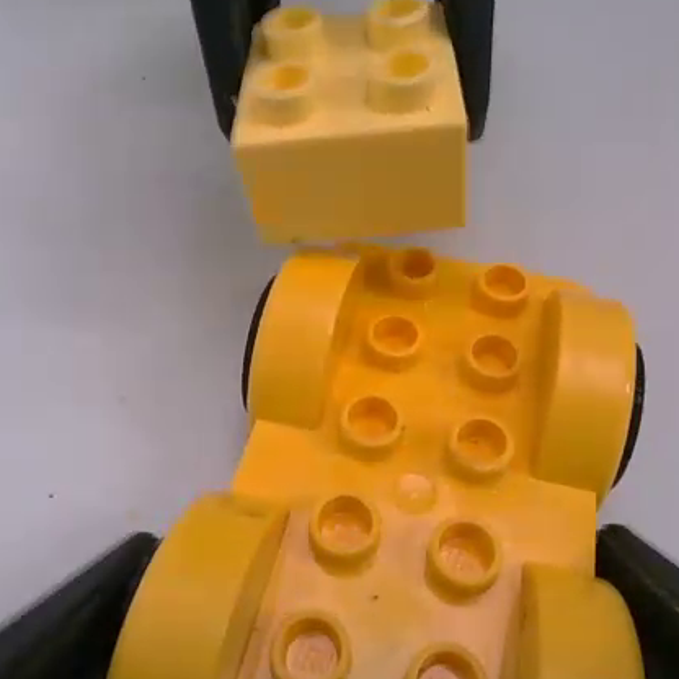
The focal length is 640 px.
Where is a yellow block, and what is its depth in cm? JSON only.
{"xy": [348, 141], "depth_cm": 8.7}
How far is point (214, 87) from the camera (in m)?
0.101
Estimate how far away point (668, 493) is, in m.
0.113
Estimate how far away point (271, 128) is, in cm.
8.8
